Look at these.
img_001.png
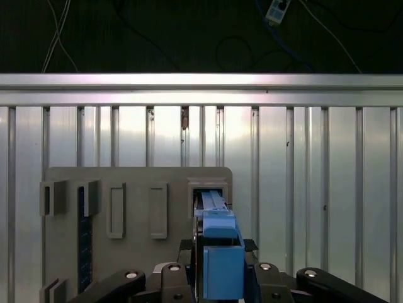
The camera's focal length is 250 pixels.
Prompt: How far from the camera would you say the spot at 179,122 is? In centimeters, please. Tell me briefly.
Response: It's about 28.4 cm away.

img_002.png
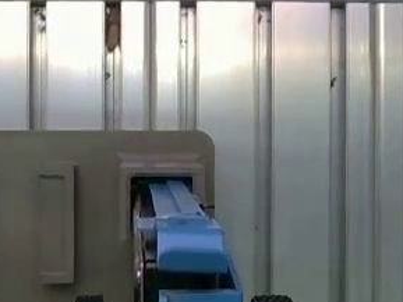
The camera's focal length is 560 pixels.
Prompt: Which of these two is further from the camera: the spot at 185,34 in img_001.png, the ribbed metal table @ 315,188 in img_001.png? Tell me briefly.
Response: The spot at 185,34 in img_001.png is the more distant one.

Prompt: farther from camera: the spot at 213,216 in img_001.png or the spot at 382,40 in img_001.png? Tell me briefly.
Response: The more distant is the spot at 382,40 in img_001.png.

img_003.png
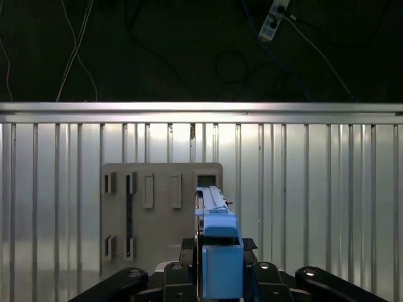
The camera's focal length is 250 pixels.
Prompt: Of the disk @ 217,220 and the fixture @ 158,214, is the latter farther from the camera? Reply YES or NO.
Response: YES

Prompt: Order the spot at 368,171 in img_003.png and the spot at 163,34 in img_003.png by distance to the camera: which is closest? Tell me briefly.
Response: It looks like the spot at 368,171 in img_003.png is nearer.

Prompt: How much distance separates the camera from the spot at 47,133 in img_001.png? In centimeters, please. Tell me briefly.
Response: Roughly 28.7 cm from the viewpoint.

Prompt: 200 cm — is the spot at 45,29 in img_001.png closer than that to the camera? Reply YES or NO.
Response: YES

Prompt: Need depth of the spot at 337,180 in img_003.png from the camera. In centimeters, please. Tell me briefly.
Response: Roughly 43.4 cm from the viewpoint.

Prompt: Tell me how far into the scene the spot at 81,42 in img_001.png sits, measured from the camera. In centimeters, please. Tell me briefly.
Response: The depth is 112.2 cm.

